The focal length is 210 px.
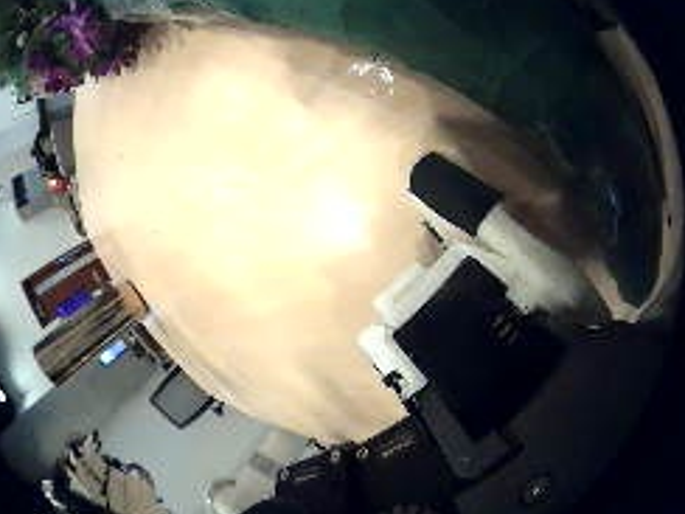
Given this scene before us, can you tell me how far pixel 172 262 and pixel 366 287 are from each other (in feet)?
0.624

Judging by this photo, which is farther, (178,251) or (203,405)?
(203,405)

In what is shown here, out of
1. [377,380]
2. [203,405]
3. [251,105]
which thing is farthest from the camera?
[203,405]

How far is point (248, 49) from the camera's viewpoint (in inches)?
2.23

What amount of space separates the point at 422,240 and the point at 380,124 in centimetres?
4.6

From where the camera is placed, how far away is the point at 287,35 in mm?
52

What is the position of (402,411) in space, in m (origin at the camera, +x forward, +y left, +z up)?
(0.164, -0.057, -0.134)

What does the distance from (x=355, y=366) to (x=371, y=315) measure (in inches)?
2.20

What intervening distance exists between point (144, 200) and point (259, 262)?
0.468ft

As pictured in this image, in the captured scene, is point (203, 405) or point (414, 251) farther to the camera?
point (203, 405)

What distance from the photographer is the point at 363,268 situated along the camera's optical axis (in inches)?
3.90

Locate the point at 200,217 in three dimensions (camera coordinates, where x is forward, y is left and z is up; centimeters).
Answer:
(11.9, 9.3, 2.4)

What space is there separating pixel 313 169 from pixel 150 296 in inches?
15.37

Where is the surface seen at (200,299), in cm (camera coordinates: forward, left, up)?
(18.3, 13.9, -4.7)

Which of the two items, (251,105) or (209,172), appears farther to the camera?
(209,172)

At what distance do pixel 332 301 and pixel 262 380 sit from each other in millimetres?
202

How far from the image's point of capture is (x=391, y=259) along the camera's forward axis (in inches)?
3.63

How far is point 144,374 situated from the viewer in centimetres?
151.3

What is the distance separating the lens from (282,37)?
0.172ft

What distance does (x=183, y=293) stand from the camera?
195mm

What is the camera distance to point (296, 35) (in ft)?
0.169

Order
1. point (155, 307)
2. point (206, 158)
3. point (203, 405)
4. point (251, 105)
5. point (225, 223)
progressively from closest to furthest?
point (251, 105) < point (206, 158) < point (225, 223) < point (155, 307) < point (203, 405)

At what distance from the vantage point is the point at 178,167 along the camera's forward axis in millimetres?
102
